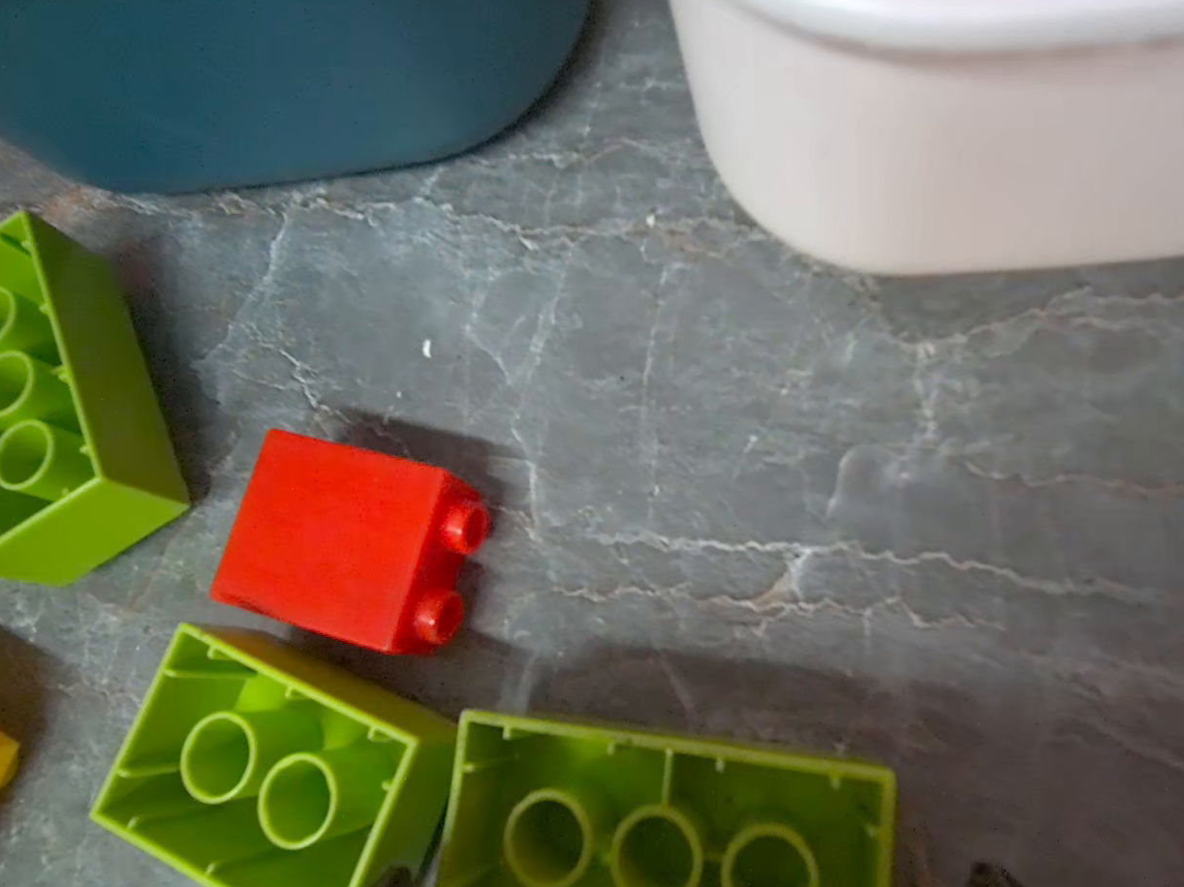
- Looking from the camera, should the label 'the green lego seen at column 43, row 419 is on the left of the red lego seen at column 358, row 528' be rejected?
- No
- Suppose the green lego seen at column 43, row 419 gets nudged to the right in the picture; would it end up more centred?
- Yes
